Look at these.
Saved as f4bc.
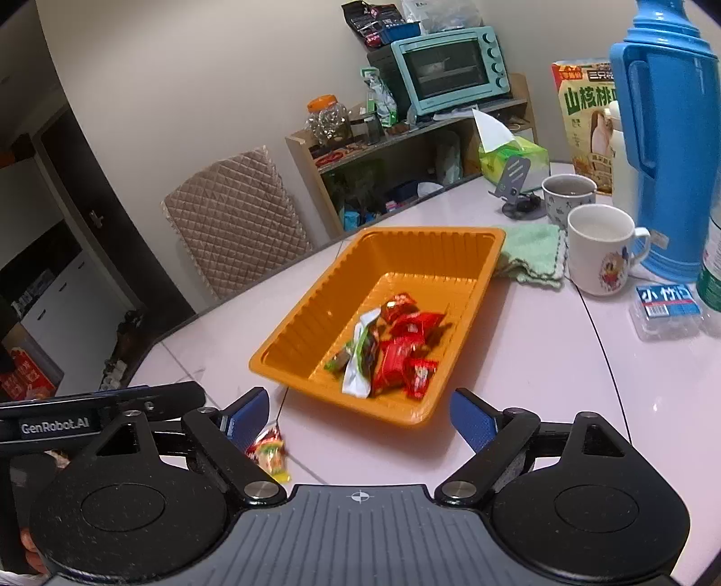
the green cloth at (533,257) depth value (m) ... 0.381
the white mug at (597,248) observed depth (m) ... 0.283
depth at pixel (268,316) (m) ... 0.538
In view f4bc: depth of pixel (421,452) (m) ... 0.285
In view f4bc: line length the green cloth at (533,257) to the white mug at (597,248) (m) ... 0.102
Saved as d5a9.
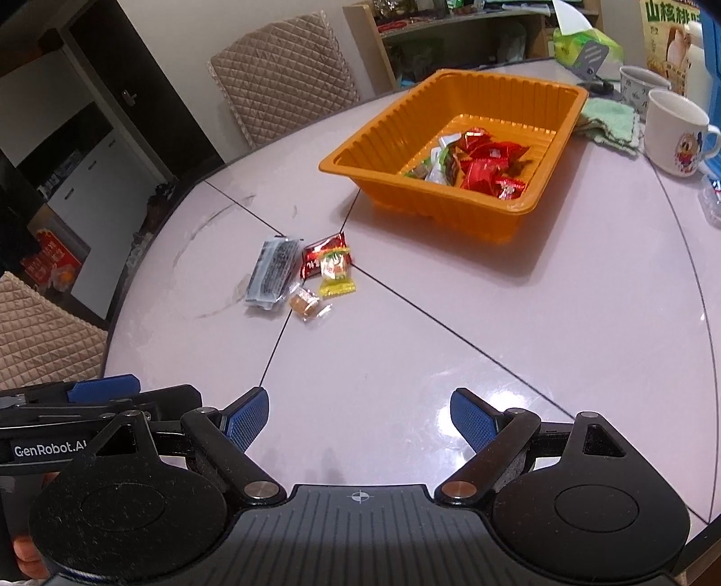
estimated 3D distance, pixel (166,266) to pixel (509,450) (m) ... 0.521
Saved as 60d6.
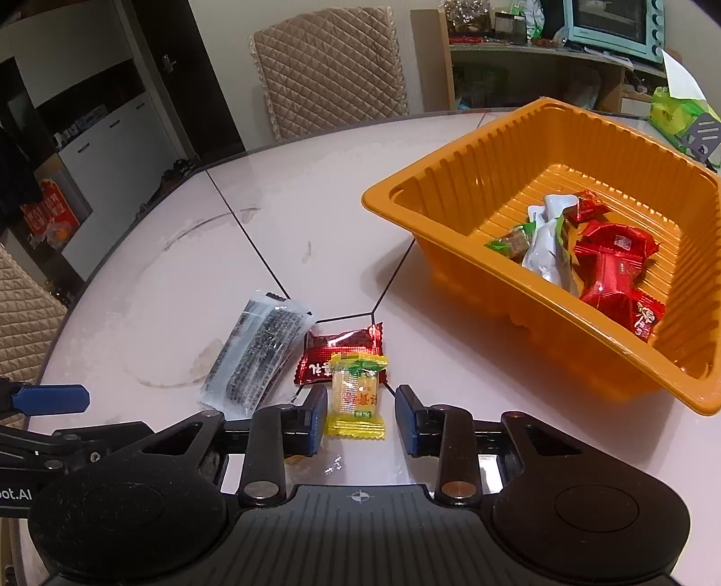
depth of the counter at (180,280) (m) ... 0.290
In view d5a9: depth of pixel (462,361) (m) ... 0.233
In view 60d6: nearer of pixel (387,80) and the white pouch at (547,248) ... white pouch at (547,248)
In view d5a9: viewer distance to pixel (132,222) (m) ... 2.194
